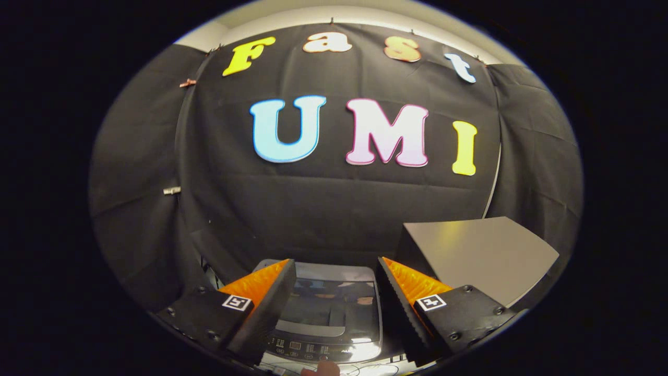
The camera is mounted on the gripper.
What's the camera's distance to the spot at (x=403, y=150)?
55.7 centimetres
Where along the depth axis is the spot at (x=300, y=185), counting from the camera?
58.5 centimetres
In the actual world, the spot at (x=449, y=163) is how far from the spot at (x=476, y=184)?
21.5 centimetres
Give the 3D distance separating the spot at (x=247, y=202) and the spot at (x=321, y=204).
29.7 centimetres
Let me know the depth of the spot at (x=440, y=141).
54.7 centimetres
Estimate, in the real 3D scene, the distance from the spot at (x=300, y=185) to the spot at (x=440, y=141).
56.1 centimetres
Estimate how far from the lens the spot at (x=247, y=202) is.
60.0 centimetres
